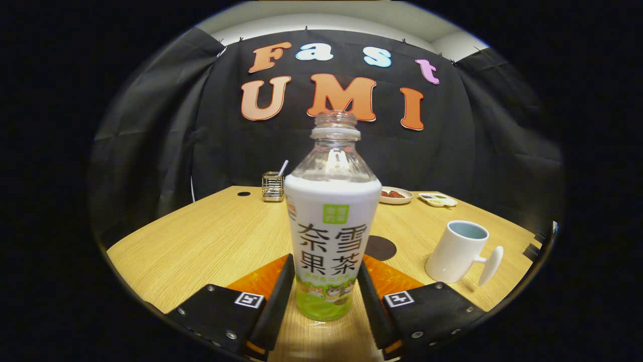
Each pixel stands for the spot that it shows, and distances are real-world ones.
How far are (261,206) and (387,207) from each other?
38.7cm

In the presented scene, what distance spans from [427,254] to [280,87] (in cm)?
95.3

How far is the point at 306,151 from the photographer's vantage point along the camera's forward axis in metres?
0.745

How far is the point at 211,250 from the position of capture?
22.3 centimetres

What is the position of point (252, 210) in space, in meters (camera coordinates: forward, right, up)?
(0.427, -0.204, -0.075)

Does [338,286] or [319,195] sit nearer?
[319,195]

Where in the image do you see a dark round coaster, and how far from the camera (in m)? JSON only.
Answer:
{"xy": [382, 248], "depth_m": 0.275}

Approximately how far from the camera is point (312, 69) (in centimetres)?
65.7

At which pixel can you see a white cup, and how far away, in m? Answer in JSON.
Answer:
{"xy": [455, 252], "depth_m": 0.149}

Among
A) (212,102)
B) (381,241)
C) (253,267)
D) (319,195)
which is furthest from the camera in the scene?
(212,102)

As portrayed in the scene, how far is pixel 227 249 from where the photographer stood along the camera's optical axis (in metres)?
0.236

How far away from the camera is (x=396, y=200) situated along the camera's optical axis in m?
0.522

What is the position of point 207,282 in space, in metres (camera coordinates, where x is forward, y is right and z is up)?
(0.141, -0.161, -0.149)

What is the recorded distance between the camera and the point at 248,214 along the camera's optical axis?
40.0cm

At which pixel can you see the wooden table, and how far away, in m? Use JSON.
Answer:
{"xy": [201, 241], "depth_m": 0.239}

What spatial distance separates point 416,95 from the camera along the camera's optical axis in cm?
70.4

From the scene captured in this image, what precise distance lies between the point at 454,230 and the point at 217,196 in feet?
2.340

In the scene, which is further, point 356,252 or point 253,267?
point 253,267

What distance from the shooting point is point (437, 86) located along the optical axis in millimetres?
694

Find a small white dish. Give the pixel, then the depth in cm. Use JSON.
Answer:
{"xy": [438, 200], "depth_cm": 53.7}

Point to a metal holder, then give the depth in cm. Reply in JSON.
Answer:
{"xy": [273, 187], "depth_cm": 51.1}

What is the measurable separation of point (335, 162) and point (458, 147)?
112.6 cm

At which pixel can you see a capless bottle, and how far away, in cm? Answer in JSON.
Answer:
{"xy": [331, 227], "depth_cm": 8.8}
